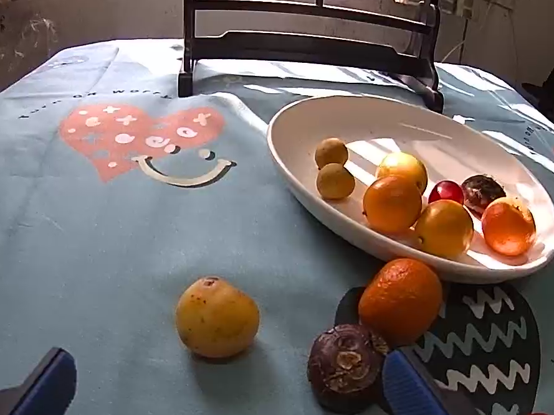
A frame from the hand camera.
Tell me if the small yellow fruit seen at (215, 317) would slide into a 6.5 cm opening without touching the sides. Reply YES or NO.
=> YES
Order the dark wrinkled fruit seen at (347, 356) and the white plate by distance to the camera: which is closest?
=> the dark wrinkled fruit
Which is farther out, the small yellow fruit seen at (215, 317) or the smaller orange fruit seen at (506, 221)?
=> the smaller orange fruit
